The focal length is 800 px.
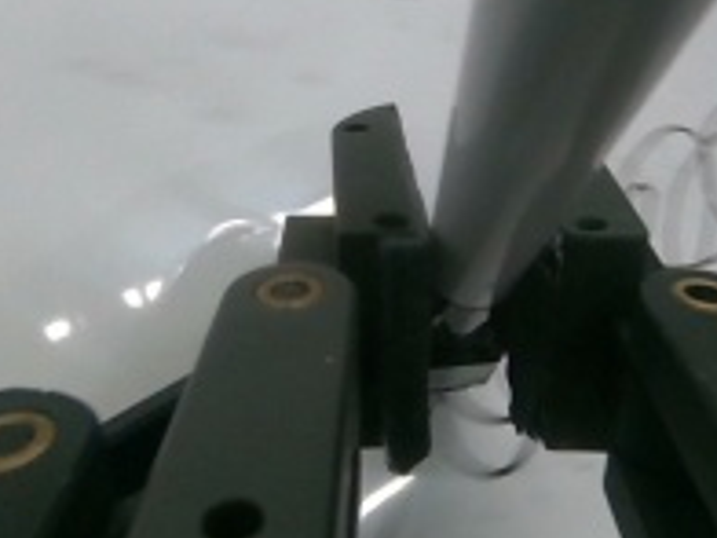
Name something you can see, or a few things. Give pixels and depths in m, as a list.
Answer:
- white marker (576, 34): 0.048 m

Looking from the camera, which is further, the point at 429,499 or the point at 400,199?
the point at 429,499

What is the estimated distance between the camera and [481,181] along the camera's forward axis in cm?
6.8

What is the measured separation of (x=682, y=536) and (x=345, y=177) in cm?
5.4

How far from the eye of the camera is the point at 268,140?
0.12 m

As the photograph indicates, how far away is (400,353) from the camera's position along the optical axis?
0.285ft

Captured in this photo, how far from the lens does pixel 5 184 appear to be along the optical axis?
0.338ft

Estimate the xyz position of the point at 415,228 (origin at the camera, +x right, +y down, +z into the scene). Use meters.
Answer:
(0.006, -0.004, 0.086)

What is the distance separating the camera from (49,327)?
101mm

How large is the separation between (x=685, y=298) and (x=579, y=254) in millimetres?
12

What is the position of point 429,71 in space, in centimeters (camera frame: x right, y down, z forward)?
(1.3, -3.6, 14.3)

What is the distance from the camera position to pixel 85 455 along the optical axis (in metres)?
0.06

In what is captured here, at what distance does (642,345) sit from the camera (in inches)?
3.05

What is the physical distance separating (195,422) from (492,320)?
0.05m

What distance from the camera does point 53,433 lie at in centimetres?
6.4

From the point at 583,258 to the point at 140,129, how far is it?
6.5 centimetres

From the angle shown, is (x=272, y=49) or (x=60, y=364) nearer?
(x=60, y=364)

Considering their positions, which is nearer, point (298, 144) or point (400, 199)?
point (400, 199)
